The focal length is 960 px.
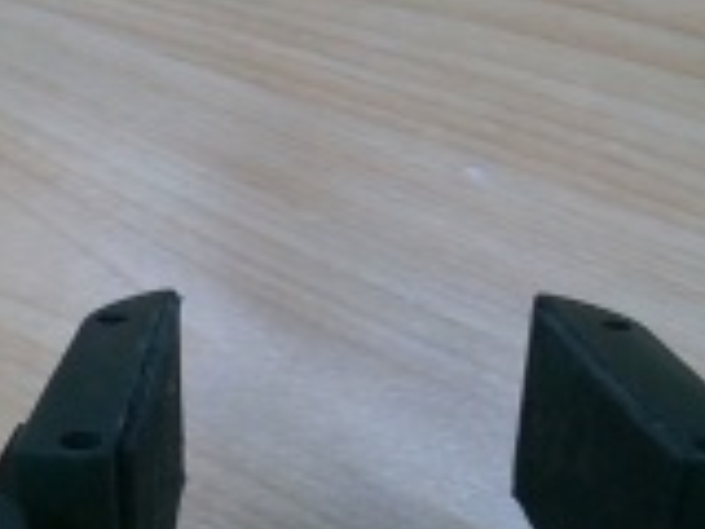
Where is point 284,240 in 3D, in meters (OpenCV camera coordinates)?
(-0.011, -0.004, 0.147)

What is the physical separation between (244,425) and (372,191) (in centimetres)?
4.4

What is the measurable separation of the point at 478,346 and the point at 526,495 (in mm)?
24

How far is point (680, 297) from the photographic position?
14.1cm

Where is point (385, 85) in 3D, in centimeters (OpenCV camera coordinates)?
(0.5, -3.0, 16.6)

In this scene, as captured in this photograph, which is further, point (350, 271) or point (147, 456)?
point (350, 271)

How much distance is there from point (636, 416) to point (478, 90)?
0.317ft

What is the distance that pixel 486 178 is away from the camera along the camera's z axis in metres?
0.15

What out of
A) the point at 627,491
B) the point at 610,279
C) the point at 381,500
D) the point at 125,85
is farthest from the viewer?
the point at 125,85

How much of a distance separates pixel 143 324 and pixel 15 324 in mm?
53

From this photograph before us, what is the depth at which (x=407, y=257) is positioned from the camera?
14.5 centimetres

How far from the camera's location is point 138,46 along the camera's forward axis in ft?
0.56

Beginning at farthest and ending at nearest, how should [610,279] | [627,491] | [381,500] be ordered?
1. [610,279]
2. [381,500]
3. [627,491]

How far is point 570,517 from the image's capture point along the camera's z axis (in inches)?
3.52

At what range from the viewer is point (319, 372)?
0.13 m

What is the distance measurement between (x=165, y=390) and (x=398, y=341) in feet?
0.16

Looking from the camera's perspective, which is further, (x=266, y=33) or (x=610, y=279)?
(x=266, y=33)

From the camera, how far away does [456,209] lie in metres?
0.15

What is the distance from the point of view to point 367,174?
154 mm

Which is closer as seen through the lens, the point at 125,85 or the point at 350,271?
the point at 350,271

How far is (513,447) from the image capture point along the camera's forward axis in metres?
0.13

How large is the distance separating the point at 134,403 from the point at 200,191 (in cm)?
7.7

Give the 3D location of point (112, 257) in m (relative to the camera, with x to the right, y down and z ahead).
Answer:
(-0.037, -0.001, 0.145)
